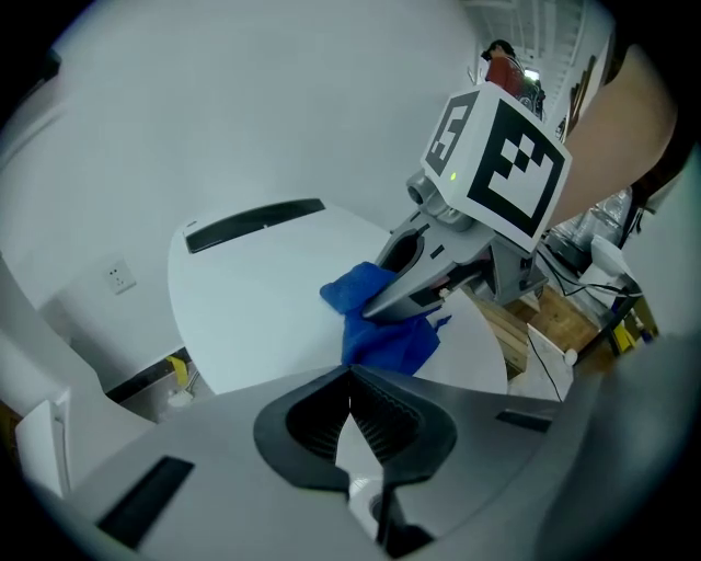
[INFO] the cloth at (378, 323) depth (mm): 148
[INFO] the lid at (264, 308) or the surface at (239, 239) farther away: surface at (239, 239)
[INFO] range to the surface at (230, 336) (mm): 144
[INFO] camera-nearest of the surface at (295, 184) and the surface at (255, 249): surface at (255, 249)
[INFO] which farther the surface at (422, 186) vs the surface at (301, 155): surface at (301, 155)
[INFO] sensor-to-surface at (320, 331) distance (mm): 172
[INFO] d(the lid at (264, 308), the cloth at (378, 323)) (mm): 127
